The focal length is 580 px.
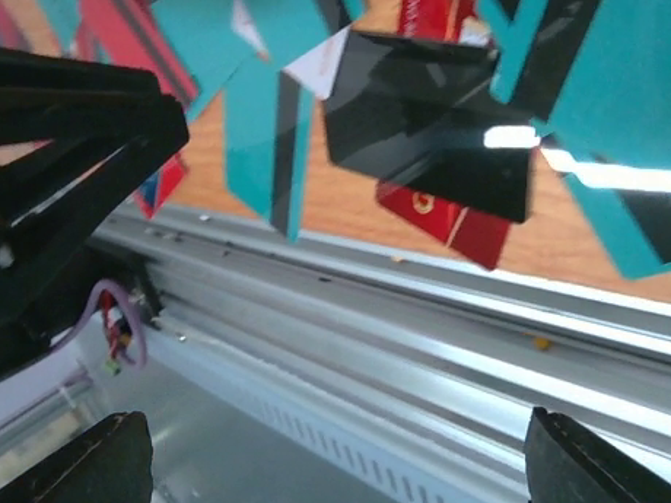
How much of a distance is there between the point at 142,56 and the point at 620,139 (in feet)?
0.761

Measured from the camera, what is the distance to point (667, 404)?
0.578 ft

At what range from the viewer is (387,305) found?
0.856 feet

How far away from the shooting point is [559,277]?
0.591 ft

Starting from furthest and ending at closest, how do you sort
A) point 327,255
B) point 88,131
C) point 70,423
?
point 70,423 > point 327,255 > point 88,131

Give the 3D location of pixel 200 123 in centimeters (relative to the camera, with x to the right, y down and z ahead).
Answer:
(-6.7, -6.4, 28.3)

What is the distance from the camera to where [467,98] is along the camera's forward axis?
16.9cm

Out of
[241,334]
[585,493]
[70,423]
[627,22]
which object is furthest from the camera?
[70,423]

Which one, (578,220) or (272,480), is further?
(272,480)

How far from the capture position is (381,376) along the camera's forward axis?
27.9cm

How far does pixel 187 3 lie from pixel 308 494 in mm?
340

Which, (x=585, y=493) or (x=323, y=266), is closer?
(x=585, y=493)

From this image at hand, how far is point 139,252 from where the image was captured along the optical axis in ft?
1.410

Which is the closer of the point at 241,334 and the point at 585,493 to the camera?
the point at 585,493

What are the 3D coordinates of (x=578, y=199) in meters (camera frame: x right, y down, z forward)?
(0.068, -0.015, 0.160)

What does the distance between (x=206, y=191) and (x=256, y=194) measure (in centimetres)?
4.9

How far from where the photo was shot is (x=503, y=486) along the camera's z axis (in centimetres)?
24.9

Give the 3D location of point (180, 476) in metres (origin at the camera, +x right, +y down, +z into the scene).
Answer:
(-0.191, 0.276, 0.708)

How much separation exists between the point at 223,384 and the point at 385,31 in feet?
1.045

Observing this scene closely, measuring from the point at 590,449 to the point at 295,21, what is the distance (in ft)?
0.565

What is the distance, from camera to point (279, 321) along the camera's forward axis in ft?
1.079

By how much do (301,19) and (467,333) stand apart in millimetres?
135

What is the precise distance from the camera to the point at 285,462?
0.422 meters
